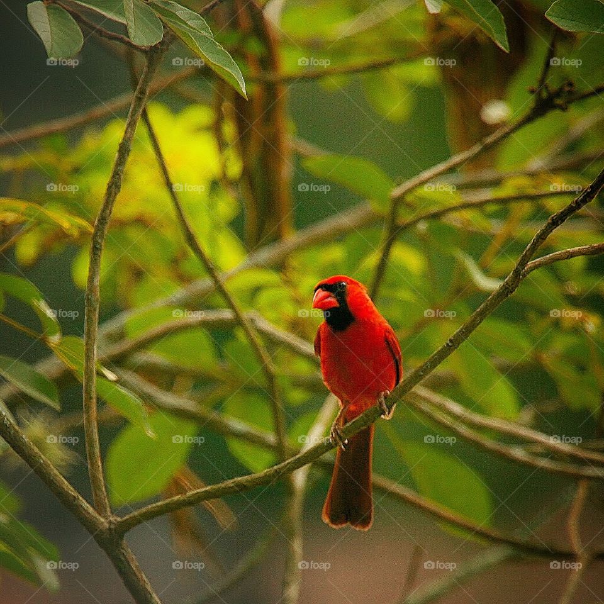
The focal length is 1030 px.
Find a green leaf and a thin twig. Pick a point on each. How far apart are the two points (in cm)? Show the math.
Green leaf: at (443, 477), depth ≈ 94.6 cm
Thin twig: at (94, 282), depth ≈ 73.7 cm
Gap in the image plane ≈ 33.0 cm
Depth gap = 94.6 - 73.7 = 20.9 cm
Distance = sqrt(gap in the image plane^2 + depth gap^2) = sqrt(33.0^2 + 20.9^2) = 39.1 cm
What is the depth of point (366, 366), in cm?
88.6
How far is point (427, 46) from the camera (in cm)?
103.6
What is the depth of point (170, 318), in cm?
99.6
